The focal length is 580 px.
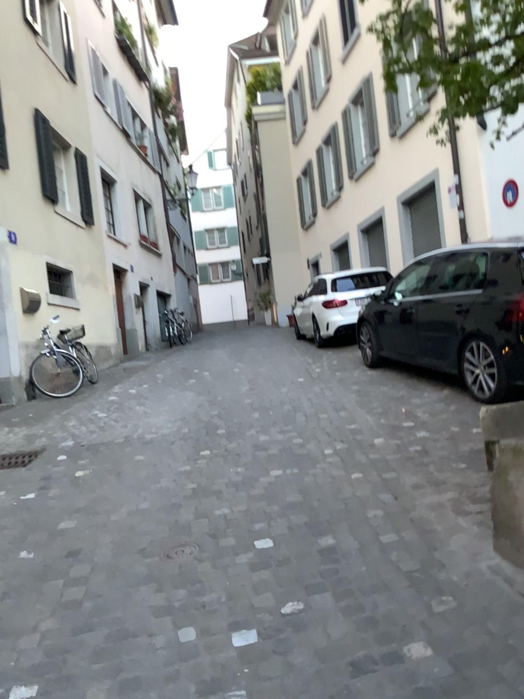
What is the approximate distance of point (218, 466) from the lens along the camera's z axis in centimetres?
393

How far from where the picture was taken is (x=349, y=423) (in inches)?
180

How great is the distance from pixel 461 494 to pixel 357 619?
114cm

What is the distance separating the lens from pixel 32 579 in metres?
2.66

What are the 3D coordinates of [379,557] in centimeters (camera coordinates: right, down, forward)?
(50, 91, 244)

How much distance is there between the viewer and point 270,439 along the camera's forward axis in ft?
14.5

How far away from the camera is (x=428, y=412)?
4.49 metres

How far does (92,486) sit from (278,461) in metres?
1.23

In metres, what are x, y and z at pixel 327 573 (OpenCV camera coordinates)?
(0.27, 0.95, 2.37)

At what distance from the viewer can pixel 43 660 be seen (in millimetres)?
2066

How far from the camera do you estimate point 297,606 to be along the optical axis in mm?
2178

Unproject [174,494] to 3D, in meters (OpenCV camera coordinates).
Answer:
(-0.52, 0.92, 3.51)

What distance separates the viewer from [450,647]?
1.86 metres

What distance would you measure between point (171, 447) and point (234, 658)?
265cm

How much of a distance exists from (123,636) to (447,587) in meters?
1.22

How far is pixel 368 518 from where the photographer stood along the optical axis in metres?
2.82

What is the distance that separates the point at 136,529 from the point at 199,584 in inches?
29.5
